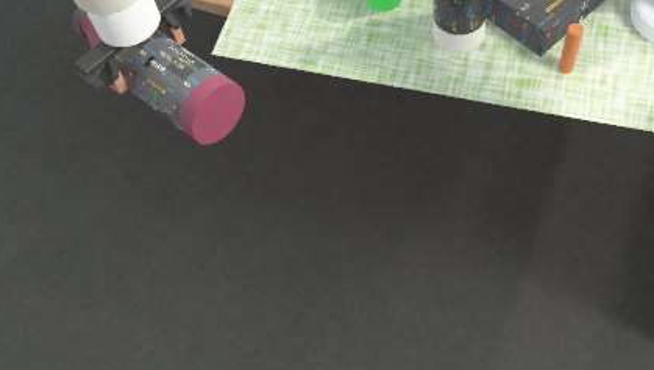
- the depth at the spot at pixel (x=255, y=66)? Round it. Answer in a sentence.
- Relative to the camera, the spot at pixel (x=255, y=66) sits at a depth of 2.14 metres.
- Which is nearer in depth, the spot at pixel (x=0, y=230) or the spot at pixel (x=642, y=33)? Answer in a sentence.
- Depth-wise, of the spot at pixel (x=0, y=230) and the spot at pixel (x=642, y=33), the nearer is the spot at pixel (x=642, y=33).
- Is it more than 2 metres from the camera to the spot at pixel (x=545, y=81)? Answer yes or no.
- No
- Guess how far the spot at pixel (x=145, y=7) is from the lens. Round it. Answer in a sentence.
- The spot at pixel (x=145, y=7) sits 0.65 metres from the camera.
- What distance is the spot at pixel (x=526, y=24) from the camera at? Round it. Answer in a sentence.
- The spot at pixel (x=526, y=24) has a depth from the camera of 1.07 metres.
